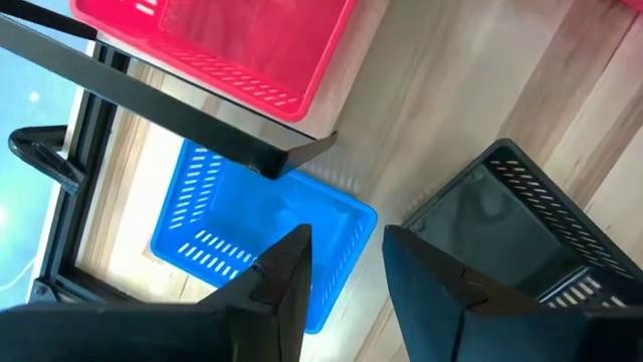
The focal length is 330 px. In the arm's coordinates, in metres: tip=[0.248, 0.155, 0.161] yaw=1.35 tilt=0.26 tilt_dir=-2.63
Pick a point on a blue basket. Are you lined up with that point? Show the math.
Blue basket: at (255, 236)
Going straight down, the gripper lands at: (373, 175)
Error right in the image ≈ -0.109 m
Error up in the image ≈ -0.060 m
Image right, in the arm's axes = (cos(yaw), sin(yaw)) = (cos(1.35), sin(1.35)) = (0.219, 0.976)
Image up, in the arm's axes = (-sin(yaw), cos(yaw)) = (-0.976, 0.219)
Move = error right · image right + error up · image up = -0.109 · (0.219, 0.976) + (-0.060) · (-0.976, 0.219) = (0.035, -0.120) m
Target = tip + move = (0.248, 0.155) + (0.035, -0.120) = (0.283, 0.035) m
Distance to move = √(0.035² + (-0.120)²) = 0.125 m
Lined up (within 0.02 m)? 0.125 ≥ 0.02, so no
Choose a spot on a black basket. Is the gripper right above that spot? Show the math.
Black basket: at (522, 231)
Going straight down, the gripper lands at: (373, 175)
Error right in the image ≈ 0.125 m
Error up in the image ≈ -0.047 m
Image right, in the arm's axes = (cos(yaw), sin(yaw)) = (cos(1.35), sin(1.35)) = (0.219, 0.976)
Image up, in the arm's axes = (-sin(yaw), cos(yaw)) = (-0.976, 0.219)
Move = error right · image right + error up · image up = 0.125 · (0.219, 0.976) + (-0.047) · (-0.976, 0.219) = (0.073, 0.112) m
Target = tip + move = (0.248, 0.155) + (0.073, 0.112) = (0.321, 0.267) m
Distance to move = √(0.073² + 0.112²) = 0.134 m
Lined up (within 0.02 m)? 0.134 ≥ 0.02, so no
